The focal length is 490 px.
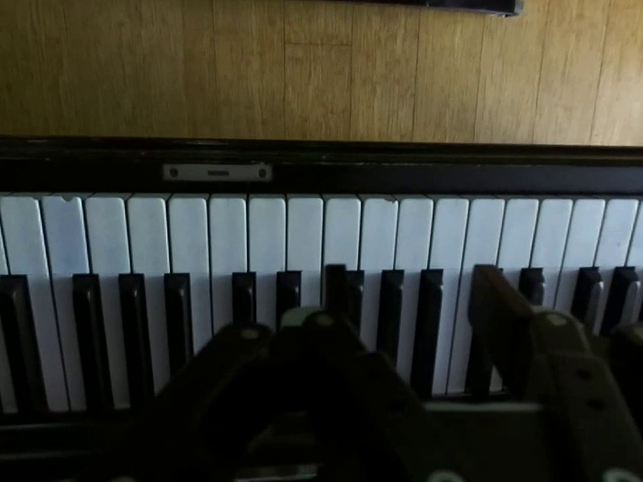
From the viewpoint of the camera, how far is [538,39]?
101.6 centimetres

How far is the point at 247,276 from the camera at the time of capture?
0.309 meters

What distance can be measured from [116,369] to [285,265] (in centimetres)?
13.0

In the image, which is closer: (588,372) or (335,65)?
(588,372)

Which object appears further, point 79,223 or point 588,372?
point 79,223

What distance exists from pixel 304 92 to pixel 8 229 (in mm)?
790

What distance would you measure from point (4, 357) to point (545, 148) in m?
0.399

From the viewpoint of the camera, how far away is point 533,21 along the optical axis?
100.6 cm

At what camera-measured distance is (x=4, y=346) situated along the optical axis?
306mm

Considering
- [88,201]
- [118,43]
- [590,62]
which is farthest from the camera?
[590,62]

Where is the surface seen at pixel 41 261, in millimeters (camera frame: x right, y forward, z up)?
(-168, 294, -12)

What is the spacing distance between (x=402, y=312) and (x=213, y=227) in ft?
0.447

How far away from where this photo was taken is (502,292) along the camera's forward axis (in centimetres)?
14.4

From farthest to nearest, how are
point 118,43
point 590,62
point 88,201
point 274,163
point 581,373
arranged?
point 590,62
point 118,43
point 274,163
point 88,201
point 581,373

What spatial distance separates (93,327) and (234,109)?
777 millimetres

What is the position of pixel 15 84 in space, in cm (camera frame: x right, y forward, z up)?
(-60.0, 96.2, 30.7)

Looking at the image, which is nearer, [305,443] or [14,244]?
[14,244]

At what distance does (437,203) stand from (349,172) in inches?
2.34

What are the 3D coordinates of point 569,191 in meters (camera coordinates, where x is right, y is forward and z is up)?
(0.168, 0.335, 0.033)

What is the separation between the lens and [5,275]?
0.963ft

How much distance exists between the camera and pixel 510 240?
32.6cm

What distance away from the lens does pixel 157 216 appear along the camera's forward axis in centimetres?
29.4

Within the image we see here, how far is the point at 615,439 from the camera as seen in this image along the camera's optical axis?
0.077 meters
